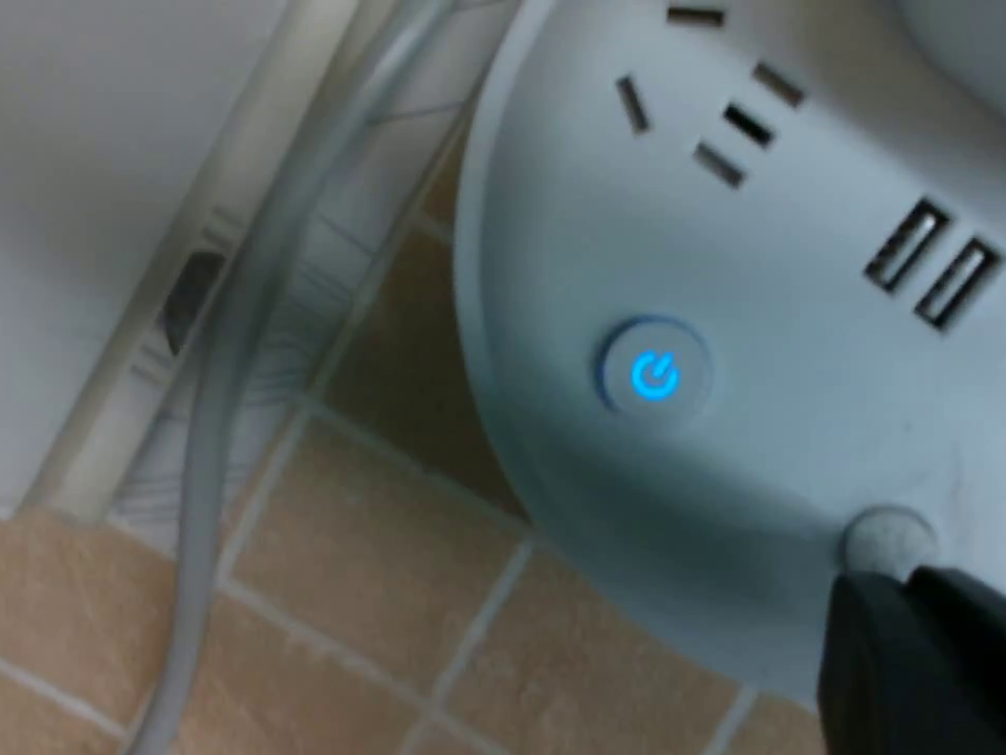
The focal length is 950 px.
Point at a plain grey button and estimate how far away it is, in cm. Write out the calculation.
Location: (888, 537)
Edges: (843, 534), (938, 550)
Apparent span = √((938 − 843)² + (550 − 534)²) = 96 px
True span ≈ 1.3 cm
Distance = focal length × true span ÷ apparent span = 950 × 1.3 ÷ 96 = 12.9 cm
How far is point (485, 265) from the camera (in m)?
0.136
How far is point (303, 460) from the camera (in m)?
0.174
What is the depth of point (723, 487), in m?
0.135
